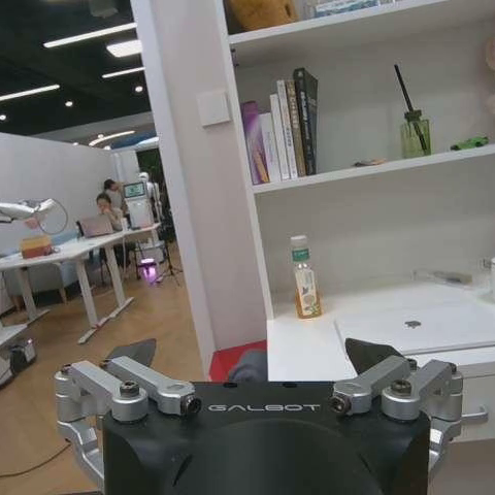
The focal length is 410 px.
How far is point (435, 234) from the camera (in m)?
1.201
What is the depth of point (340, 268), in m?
1.241
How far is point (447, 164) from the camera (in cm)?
115.8
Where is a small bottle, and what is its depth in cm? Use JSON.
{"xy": [307, 298], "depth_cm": 99.4}
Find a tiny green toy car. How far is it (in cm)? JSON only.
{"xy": [470, 143], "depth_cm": 97.4}
